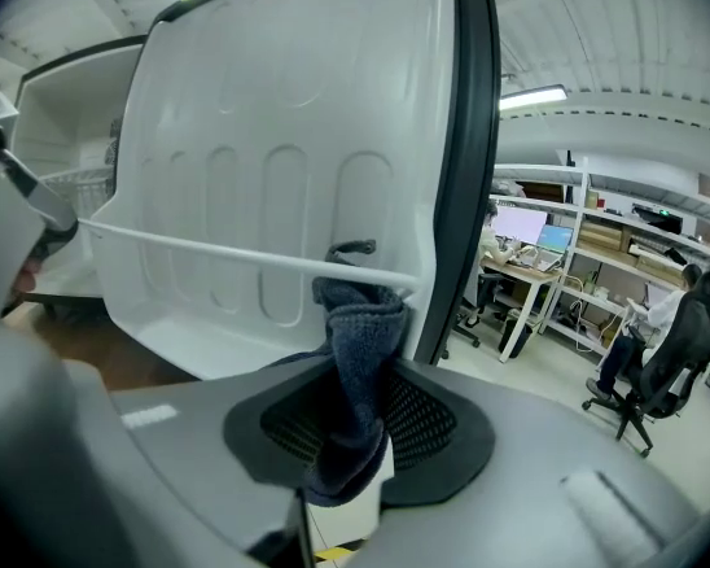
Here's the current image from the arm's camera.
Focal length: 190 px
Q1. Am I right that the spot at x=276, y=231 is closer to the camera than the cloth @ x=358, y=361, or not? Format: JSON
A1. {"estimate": false}

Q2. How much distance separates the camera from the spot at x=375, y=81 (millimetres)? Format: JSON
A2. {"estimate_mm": 89}

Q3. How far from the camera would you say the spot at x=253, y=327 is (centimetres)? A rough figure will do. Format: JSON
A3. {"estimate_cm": 17}

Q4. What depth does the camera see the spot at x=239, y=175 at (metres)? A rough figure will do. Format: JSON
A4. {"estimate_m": 0.13}

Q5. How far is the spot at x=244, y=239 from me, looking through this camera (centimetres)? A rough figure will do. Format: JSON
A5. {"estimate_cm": 14}

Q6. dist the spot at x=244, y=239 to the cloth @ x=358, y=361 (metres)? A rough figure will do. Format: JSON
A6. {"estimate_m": 0.13}

